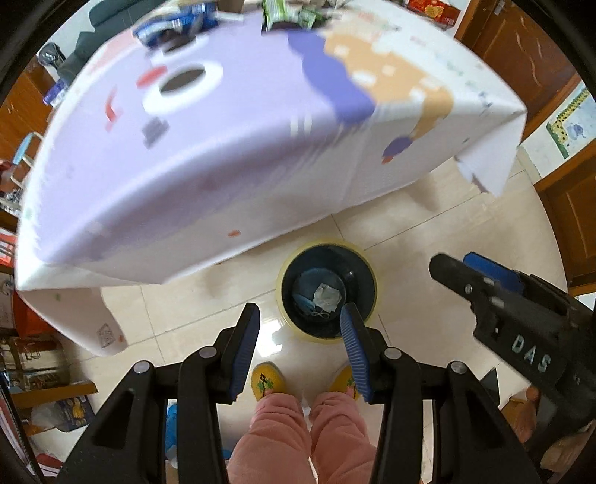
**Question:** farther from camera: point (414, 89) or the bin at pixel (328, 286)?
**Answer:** the bin at pixel (328, 286)

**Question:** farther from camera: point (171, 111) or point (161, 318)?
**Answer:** point (161, 318)

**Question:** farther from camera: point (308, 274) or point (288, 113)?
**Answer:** point (308, 274)

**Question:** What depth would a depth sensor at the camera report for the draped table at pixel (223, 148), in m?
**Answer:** 0.111m

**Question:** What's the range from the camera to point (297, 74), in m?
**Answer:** 0.119m

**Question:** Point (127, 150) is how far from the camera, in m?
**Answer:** 0.107m

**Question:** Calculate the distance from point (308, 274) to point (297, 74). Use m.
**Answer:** 0.637m

